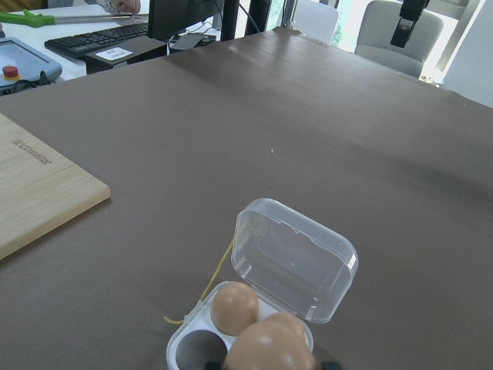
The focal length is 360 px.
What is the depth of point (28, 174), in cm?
43.0
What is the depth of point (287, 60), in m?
0.988
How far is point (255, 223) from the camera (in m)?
0.296
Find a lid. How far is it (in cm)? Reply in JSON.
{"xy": [300, 265], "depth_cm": 30.1}
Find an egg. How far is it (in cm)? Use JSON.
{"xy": [235, 302], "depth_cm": 30.4}
